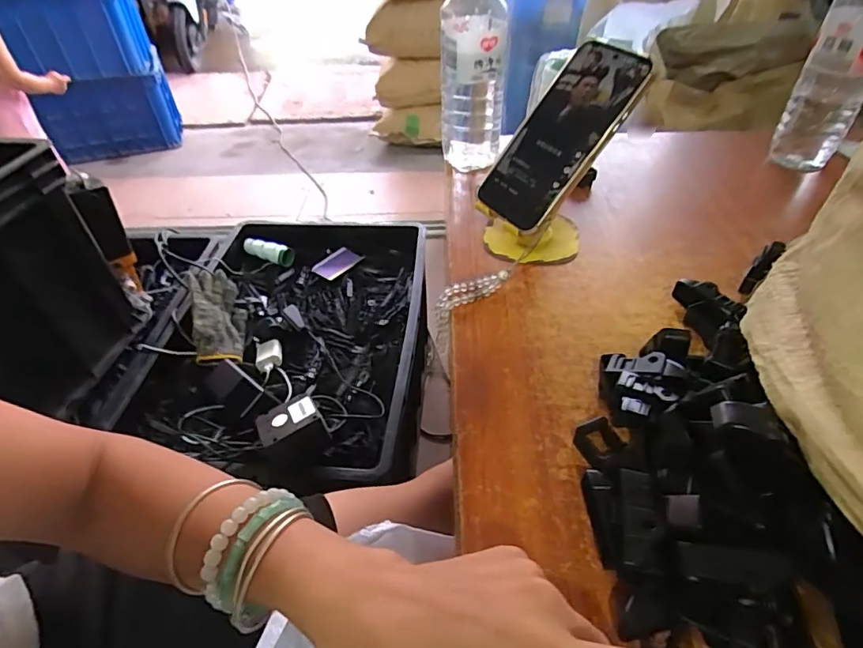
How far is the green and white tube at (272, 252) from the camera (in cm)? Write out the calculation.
Edges: (243, 242), (294, 259)
Physical size across the line of sight ~ 11.3 cm
Apparent size = sqrt((294 - 243)**2 + (259 - 242)**2) = 54 px
Focal length ~ 500 px
Distance from the camera = focal length * physical size / apparent size = 500 * 11.3 / 54 = 104.6 cm
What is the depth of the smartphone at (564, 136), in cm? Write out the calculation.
Edges: (626, 50), (502, 219)
Physical size across the line of sight ~ 18.2 cm
Apparent size = sqrt((626 - 502)**2 + (219 - 50)**2) = 210 px
Distance from the camera = focal length * physical size / apparent size = 500 * 18.2 / 210 = 43.3 cm
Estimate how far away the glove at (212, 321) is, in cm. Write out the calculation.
Edges: (204, 269), (214, 362)
Physical size across the line of sight ~ 16.0 cm
Apparent size = sqrt((214 - 204)**2 + (362 - 269)**2) = 94 px
Distance from the camera = focal length * physical size / apparent size = 500 * 16.0 / 94 = 85.1 cm
